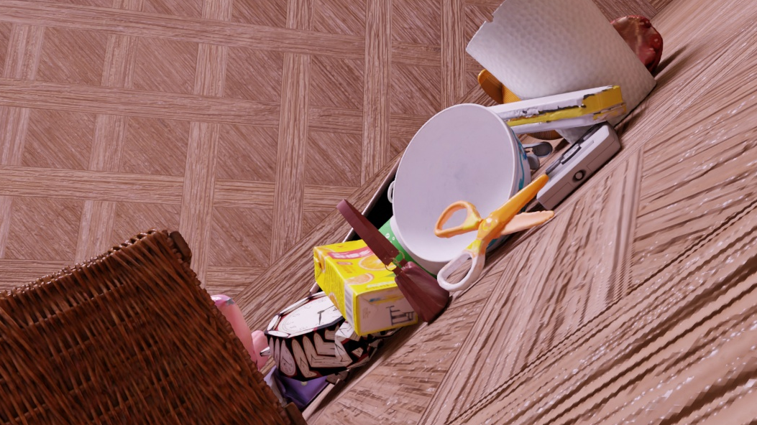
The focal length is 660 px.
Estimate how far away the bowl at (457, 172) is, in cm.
60.3
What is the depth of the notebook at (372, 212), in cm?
86.0
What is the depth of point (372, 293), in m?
0.598
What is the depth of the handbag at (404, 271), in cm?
54.0
